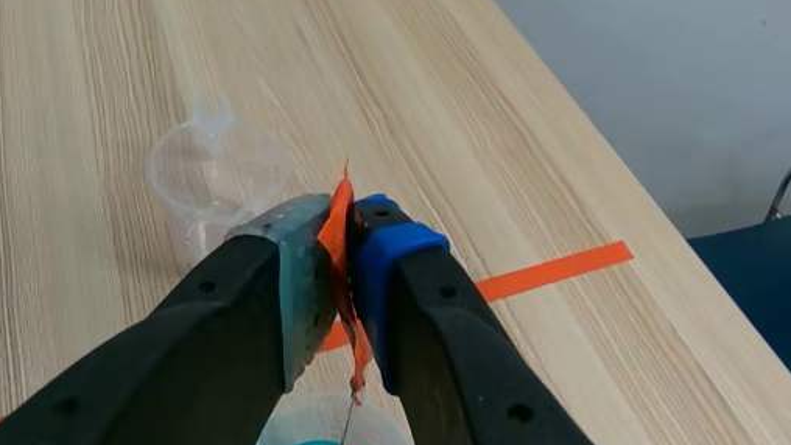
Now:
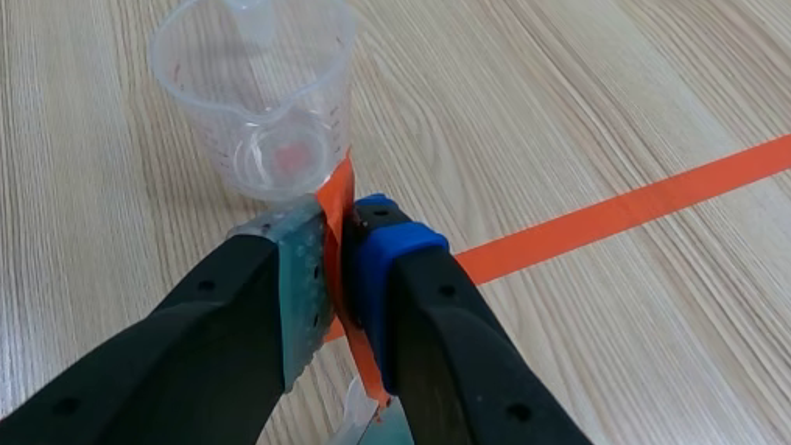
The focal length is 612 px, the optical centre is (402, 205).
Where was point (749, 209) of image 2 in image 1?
[539, 303]
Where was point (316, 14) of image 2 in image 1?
[260, 143]
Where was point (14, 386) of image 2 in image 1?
[6, 395]
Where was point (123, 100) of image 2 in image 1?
[99, 182]
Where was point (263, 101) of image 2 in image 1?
[211, 196]
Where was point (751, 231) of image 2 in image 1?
[538, 318]
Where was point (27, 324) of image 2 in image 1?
[17, 349]
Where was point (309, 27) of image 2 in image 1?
[252, 149]
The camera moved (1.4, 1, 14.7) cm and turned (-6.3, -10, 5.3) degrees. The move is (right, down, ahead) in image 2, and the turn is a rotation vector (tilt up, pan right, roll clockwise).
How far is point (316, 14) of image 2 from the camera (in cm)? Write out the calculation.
Match in image 1: (260, 143)
Lens distortion: small
With the camera's turn undone = (260, 143) rotated by (6.3, 10, -5.3) degrees = (360, 85)
Parallax in y = 85 - 14 = 71 px
Pixels from centre = 85 - 205 = -120 px
Depth = (focal length · move down - pixels from centre · move ahead) / parallax = (612 · 1 - (-120) · 14.7) / 71 = (612 - (-1764)) / 71 = 2376 / 71 = 33.5 cm
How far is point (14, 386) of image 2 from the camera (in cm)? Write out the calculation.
Match in image 1: (6, 395)
Lens distortion: small
With the camera's turn undone = (6, 395) rotated by (6.3, 10, -5.3) degrees = (165, 337)
Parallax in x = 165 - 14 = 151 px
Pixels from centre = 165 - 402 = -237 px
Depth = (focal length · move right - pixels from centre · move ahead) / parallax = (612 · 1.4 - (-237) · 14.7) / 151 = (856.8 - (-3483.9)) / 151 = 4340.7 / 151 = 28.7 cm
